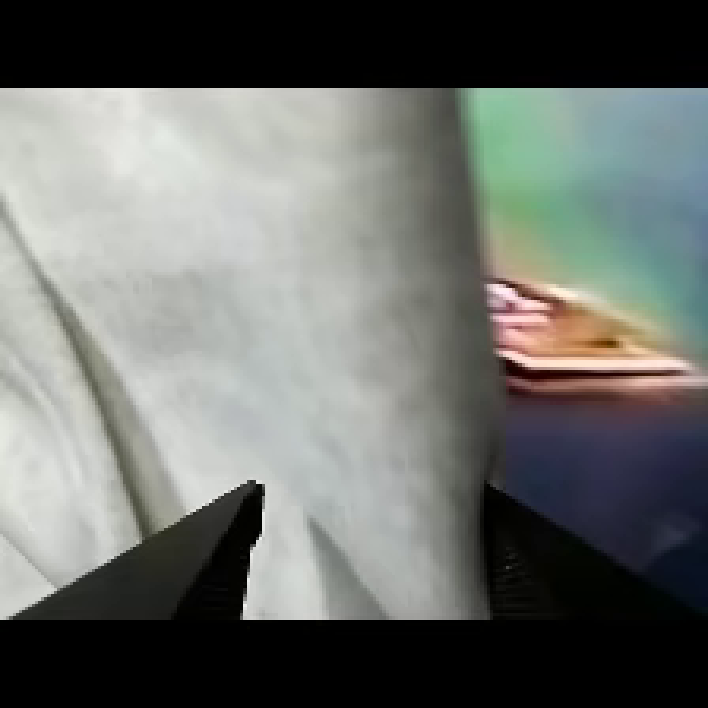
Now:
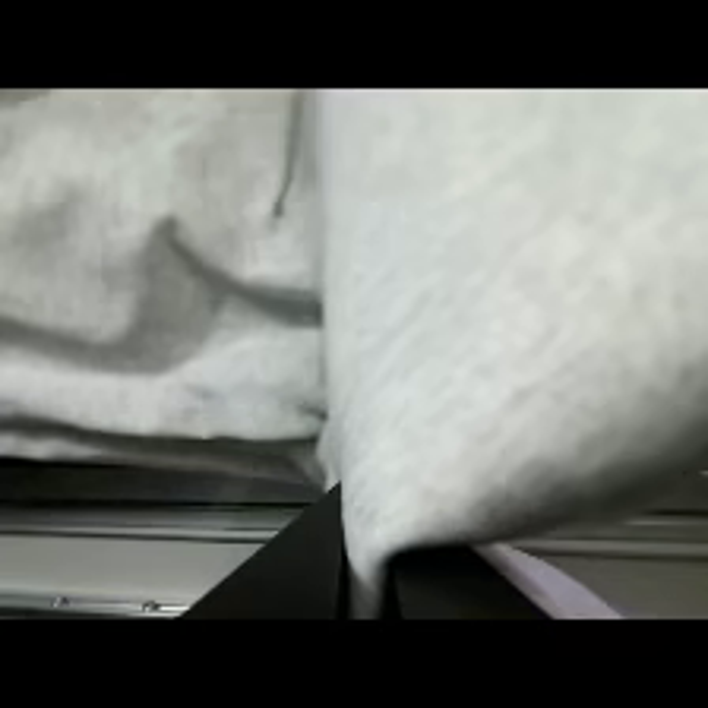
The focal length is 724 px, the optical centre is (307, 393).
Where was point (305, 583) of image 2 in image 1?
on the gripper
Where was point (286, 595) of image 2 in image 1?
on the gripper
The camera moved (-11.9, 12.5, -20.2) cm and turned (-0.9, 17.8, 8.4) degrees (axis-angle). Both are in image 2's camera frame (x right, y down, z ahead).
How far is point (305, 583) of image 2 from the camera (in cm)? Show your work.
Same point in image 1: it moves with the camera, so can't triangulate
Depth ≈ 11.4 cm
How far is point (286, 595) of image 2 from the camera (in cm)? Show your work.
Same point in image 1: it moves with the camera, so can't triangulate
Depth ≈ 10.9 cm
